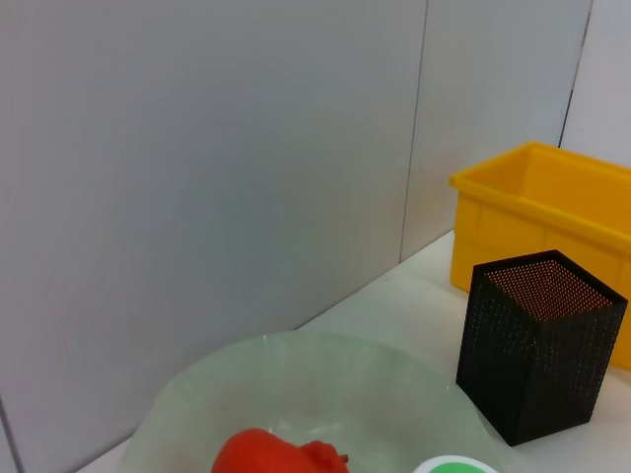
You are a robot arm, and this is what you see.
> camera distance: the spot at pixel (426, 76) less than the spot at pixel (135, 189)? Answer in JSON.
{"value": false}
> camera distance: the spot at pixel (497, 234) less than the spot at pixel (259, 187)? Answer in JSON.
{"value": false}
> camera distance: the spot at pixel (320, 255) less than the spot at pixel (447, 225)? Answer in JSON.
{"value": true}
